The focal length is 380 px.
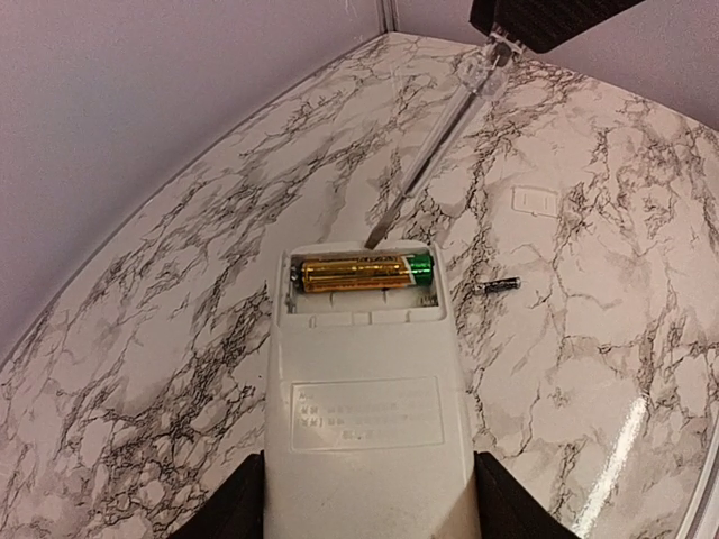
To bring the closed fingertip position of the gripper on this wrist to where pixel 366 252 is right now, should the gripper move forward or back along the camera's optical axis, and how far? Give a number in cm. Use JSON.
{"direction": "forward", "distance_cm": 3.0}

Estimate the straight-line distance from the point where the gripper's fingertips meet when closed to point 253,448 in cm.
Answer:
21.8

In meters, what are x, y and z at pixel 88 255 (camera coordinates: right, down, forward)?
(-0.410, -0.033, 0.457)

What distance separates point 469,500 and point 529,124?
19.29 inches

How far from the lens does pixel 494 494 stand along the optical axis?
2.94 inches

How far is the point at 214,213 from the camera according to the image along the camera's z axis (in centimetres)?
44.1

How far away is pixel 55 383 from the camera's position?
1.101ft

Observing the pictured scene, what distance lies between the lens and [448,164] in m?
0.420

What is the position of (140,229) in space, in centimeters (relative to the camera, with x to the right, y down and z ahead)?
(-30.8, -6.6, 45.4)

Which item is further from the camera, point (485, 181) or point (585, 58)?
point (585, 58)

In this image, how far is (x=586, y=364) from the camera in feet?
0.871

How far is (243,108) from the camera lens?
581 mm

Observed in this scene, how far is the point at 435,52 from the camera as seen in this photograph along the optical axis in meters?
0.610

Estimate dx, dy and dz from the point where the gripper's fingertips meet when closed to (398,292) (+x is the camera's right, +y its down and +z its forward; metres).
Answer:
(0.009, -0.048, 0.025)

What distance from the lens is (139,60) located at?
406 mm

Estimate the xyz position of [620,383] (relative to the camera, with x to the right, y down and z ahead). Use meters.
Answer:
(0.204, 0.085, 0.250)

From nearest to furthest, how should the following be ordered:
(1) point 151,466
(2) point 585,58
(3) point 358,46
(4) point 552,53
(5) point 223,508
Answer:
1. (5) point 223,508
2. (1) point 151,466
3. (2) point 585,58
4. (4) point 552,53
5. (3) point 358,46

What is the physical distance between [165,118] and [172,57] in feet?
0.308

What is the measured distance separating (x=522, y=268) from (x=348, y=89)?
0.418 m

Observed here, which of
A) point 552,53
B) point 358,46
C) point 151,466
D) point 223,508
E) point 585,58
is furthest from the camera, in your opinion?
point 358,46

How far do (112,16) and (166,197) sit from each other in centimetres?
27.6

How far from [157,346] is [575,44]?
2.495 feet

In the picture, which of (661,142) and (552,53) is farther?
(552,53)

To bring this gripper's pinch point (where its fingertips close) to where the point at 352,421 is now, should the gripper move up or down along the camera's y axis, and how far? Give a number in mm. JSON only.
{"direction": "up", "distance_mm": 18}

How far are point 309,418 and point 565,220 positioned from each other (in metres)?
0.351

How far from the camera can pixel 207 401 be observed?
30.2 centimetres

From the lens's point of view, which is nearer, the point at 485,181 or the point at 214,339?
the point at 214,339
